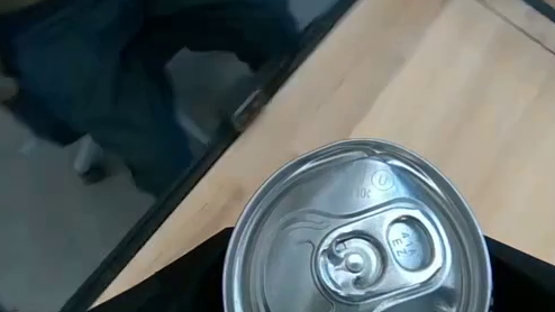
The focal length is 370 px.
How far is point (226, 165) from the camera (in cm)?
41.3
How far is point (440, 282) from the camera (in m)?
0.068
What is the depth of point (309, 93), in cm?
43.8
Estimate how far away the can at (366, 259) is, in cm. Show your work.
Real span ~ 5.1 cm
Opposite edges: (226, 261), (487, 259)
Span in pixels = sqrt((487 - 226)**2 + (261 - 259)**2) = 261 px
Depth = focal length * real span / span in pixels = 370 * 5.1 / 261 = 7.2 cm
